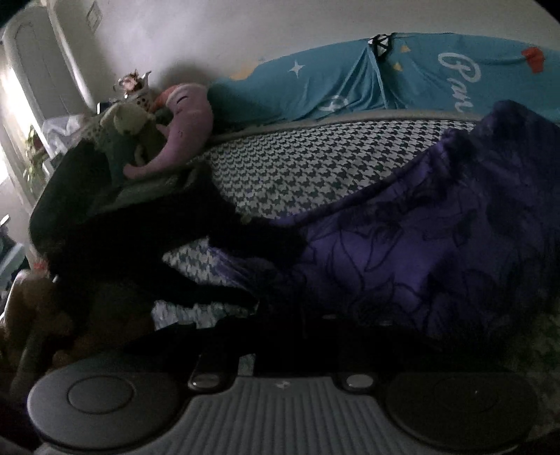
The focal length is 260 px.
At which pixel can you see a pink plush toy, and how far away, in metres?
(182, 125), 0.579 metres

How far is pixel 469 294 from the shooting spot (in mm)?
149

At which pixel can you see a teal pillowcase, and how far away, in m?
[349, 88], 0.463 m

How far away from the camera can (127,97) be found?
0.718m

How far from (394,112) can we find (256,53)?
44.0cm

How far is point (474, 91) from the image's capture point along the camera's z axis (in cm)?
31.9

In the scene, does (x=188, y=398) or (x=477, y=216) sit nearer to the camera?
(x=188, y=398)

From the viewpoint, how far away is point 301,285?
0.732 ft

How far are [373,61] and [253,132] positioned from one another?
1.113ft

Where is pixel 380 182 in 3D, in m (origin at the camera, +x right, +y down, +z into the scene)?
(0.105, -0.065, 0.261)

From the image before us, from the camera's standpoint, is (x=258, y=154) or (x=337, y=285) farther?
(x=258, y=154)

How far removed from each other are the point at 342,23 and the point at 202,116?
422 mm

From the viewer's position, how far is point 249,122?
648mm

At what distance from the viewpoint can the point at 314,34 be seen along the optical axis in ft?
1.594

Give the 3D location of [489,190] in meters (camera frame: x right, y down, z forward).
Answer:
(0.202, -0.051, 0.192)

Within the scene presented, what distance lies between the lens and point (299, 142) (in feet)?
1.570

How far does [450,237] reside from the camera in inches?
6.93

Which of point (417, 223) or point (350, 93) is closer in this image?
point (417, 223)

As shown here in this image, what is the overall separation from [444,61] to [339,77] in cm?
22.8
